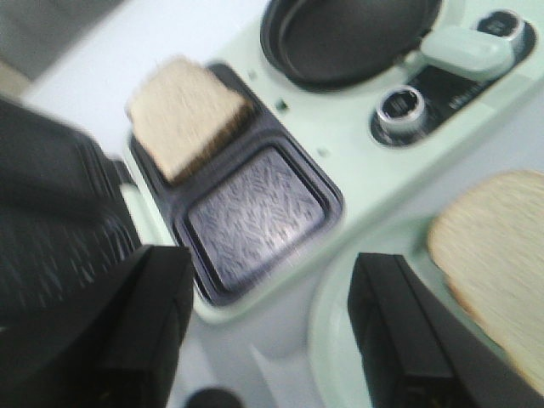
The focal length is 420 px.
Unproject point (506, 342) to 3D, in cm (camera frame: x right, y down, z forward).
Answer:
(14.6, 9.9, 26.3)

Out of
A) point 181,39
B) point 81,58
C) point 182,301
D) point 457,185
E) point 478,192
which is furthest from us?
point 81,58

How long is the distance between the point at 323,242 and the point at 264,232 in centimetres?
4.9

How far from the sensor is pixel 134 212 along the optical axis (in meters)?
0.373

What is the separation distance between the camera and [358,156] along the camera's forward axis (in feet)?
1.055

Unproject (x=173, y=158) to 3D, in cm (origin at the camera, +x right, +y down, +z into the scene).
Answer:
(-9.3, -2.5, 39.0)

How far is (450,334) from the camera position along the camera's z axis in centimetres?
8.1

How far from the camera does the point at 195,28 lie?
58.5 cm

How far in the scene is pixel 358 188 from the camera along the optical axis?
0.312m

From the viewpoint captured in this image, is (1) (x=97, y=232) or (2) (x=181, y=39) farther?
(2) (x=181, y=39)

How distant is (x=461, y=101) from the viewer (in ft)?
1.000

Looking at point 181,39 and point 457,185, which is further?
point 181,39

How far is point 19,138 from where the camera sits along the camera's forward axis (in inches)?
13.09

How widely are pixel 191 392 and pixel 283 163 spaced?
21.4 centimetres

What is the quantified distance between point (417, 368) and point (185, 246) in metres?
0.304

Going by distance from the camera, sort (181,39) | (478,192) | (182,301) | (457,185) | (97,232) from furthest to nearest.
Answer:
(181,39)
(457,185)
(97,232)
(478,192)
(182,301)

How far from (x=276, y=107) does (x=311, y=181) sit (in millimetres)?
86

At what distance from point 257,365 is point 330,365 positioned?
0.220 ft

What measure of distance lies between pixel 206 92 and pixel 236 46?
67mm

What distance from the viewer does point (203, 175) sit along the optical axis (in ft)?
1.254

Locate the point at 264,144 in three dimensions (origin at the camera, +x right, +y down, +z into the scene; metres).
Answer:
(-0.007, -0.036, 0.366)

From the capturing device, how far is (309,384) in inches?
12.88
